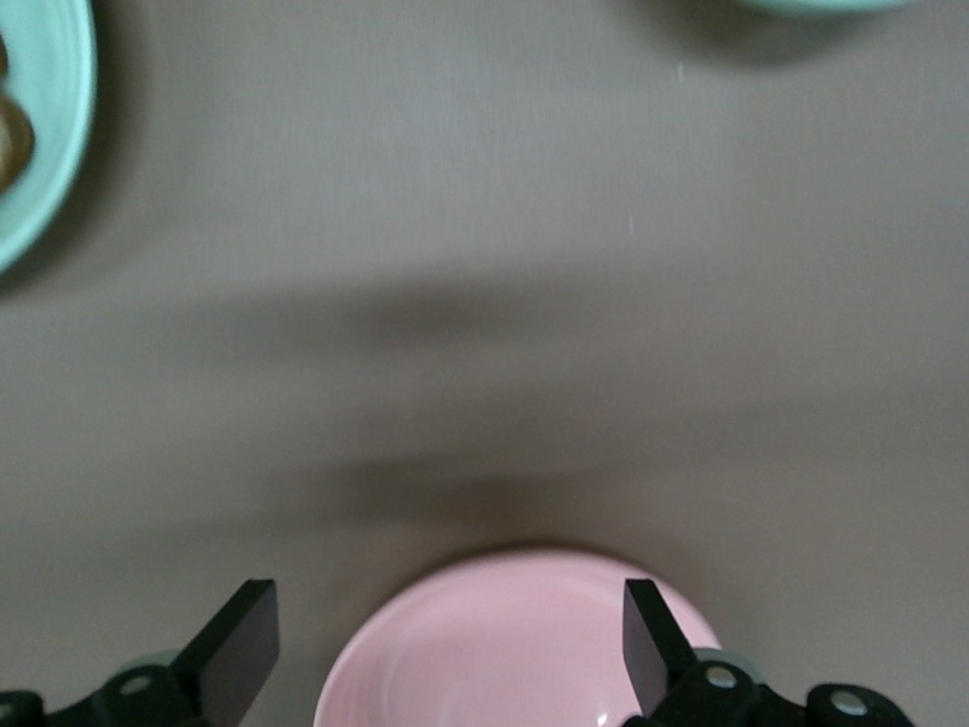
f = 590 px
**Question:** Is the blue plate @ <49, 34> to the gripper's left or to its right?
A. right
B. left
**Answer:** B

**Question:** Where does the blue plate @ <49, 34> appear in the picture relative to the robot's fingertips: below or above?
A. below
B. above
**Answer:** B

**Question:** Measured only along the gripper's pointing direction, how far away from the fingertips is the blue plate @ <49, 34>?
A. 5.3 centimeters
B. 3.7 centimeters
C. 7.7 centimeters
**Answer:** A

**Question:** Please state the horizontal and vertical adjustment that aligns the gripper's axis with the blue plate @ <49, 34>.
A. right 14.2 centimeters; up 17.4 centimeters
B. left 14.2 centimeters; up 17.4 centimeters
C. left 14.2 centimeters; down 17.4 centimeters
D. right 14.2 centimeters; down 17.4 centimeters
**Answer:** B

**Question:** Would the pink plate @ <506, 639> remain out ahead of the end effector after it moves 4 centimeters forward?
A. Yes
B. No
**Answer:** A

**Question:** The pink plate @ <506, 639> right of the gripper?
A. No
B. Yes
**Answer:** B

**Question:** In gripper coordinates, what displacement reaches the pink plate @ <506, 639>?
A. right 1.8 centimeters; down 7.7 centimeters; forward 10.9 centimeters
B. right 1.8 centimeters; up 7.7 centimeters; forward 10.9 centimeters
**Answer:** A

